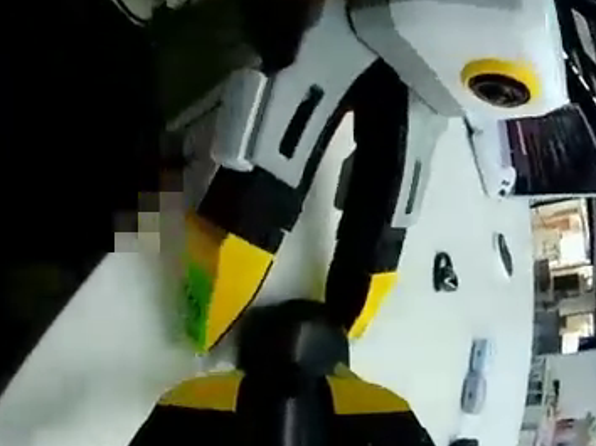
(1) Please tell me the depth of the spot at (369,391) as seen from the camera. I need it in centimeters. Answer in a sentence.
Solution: In this image, the depth of the spot at (369,391) is roughly 9.3 cm.
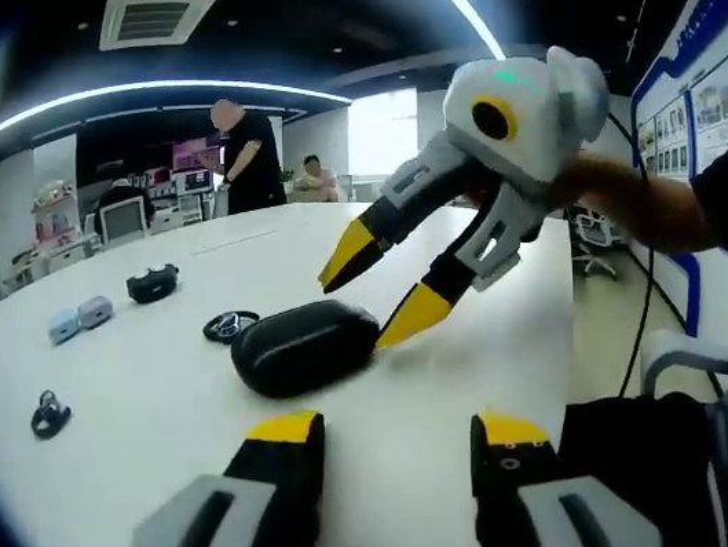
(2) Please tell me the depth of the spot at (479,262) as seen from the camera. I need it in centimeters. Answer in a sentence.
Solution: In this image, the depth of the spot at (479,262) is roughly 14.8 cm.
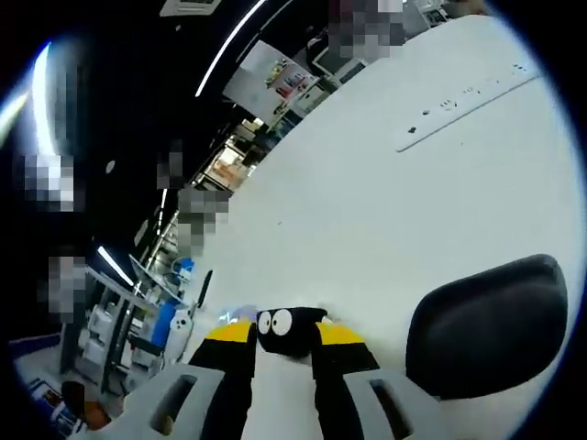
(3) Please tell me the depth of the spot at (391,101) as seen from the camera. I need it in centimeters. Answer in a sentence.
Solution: In this image, the depth of the spot at (391,101) is roughly 22.7 cm.
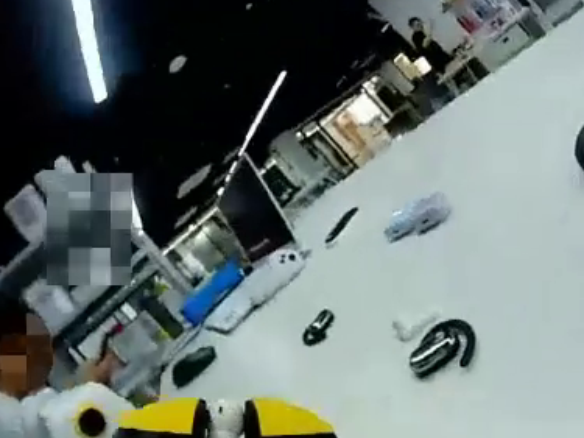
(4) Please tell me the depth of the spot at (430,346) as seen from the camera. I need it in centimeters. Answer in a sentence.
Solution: In this image, the depth of the spot at (430,346) is roughly 17.0 cm.
